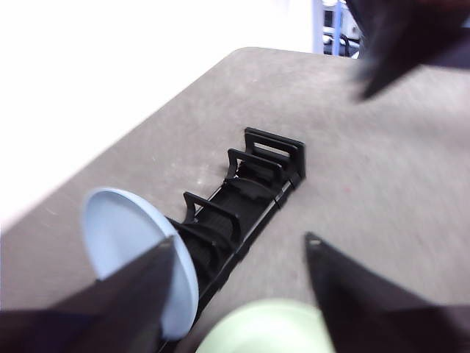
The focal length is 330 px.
1. Forward distance along the gripper's pointing direction, fingertips to the green plate at x=268, y=332? Answer in a sentence.
The remaining forward travel before the fingers are even with the green plate at x=268, y=332 is 201 mm.
2. The green plate at x=268, y=332 sideways from the fingers: how far? Answer in a sentence.
The side offset from the fingertips to the green plate at x=268, y=332 works out to 34 mm right.
3. Should the arm shift up or down, in the image from its camera, to be aimed at the green plate at x=268, y=332? Answer in a sentence.
In the camera picture, the jaws need to travel toward the green plate at x=268, y=332 by going down.
